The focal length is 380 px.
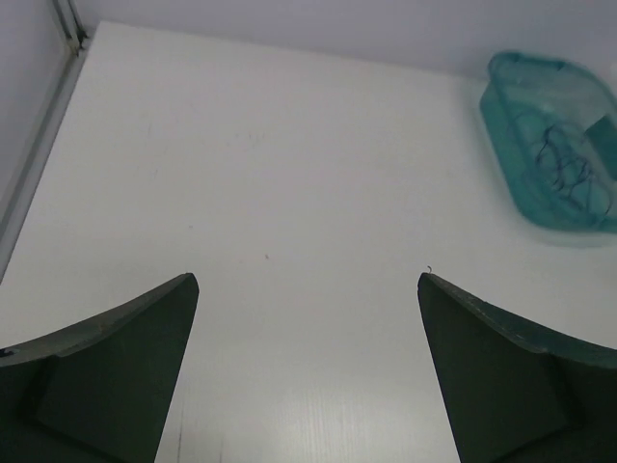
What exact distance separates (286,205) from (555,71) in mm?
608

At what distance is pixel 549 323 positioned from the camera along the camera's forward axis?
0.52 m

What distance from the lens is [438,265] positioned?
0.54 m

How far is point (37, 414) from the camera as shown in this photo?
6.3 centimetres

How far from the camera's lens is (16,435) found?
61mm

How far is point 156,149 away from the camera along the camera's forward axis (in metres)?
0.55

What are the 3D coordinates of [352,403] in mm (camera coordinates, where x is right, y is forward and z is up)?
(62, 427, -186)

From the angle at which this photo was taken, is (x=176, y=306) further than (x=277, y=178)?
No

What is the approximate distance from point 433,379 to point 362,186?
29.7 cm

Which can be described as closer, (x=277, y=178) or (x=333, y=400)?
(x=333, y=400)

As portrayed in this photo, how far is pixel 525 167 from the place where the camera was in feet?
1.83

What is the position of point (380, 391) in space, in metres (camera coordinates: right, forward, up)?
(0.097, 0.439, -0.176)

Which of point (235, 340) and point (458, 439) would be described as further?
point (235, 340)

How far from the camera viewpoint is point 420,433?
424 mm

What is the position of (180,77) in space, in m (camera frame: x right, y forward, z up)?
(-0.205, 0.638, 0.288)

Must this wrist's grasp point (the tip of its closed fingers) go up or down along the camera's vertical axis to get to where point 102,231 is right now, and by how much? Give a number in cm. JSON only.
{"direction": "up", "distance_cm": 3.2}

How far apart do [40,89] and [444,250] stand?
685mm

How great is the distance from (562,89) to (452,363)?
0.84 metres

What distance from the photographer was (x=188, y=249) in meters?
0.48

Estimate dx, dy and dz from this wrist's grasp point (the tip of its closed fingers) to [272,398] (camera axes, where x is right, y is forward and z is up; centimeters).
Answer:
(-2.8, 26.6, -15.7)

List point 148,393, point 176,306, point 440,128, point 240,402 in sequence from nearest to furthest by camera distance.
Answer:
point 148,393 < point 176,306 < point 240,402 < point 440,128

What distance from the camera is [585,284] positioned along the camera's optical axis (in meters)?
0.57

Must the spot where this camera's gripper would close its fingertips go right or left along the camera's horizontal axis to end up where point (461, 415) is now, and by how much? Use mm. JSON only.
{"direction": "right", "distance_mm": 49}

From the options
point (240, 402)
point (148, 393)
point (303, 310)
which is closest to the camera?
point (148, 393)

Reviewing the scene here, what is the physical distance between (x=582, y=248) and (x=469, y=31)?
0.43 meters

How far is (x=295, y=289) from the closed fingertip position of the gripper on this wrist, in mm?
335

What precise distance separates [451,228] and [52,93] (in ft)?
2.24
